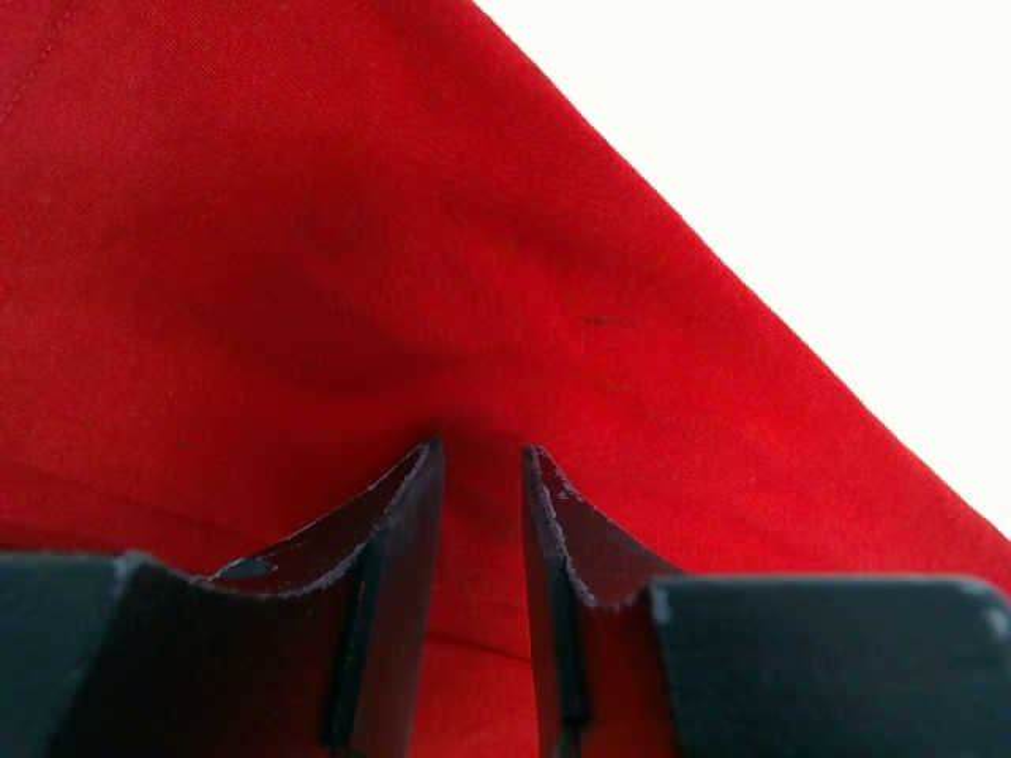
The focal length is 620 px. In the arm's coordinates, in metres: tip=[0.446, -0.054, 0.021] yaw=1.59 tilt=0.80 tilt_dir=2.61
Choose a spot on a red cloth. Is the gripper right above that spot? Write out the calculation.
Red cloth: pixel (313, 236)
Going straight down, the gripper lands at: (464, 446)
Error right in the picture ≈ -0.035 m
Error up in the picture ≈ 0.051 m
Picture right, in the arm's axes = (cos(yaw), sin(yaw)) = (cos(1.59), sin(1.59)) = (-0.019, 1.000)
Picture up, in the arm's axes = (-sin(yaw), cos(yaw)) = (-1.000, -0.019)
Move = error right · picture right + error up · picture up = -0.035 · (-0.019, 1.000) + 0.051 · (-1.000, -0.019) = (-0.050, -0.036) m
Goal = tip + move = (0.446, -0.054) + (-0.050, -0.036) = (0.396, -0.090) m
Length of the move = √((-0.050)² + (-0.036)²) = 0.062 m
Lined up (within 0.02 m)? 0.062 ≥ 0.02, so no
